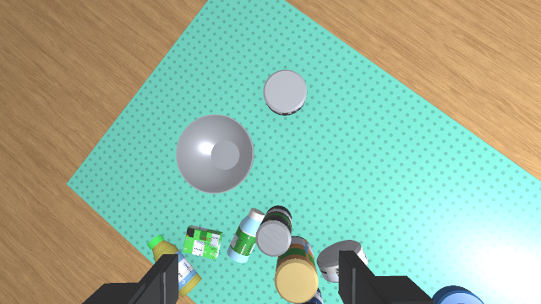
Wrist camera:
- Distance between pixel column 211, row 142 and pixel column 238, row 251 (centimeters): 22.0
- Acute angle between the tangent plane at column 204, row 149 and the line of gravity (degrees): 45
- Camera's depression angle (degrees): 84
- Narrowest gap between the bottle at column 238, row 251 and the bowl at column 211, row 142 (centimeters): 5.8
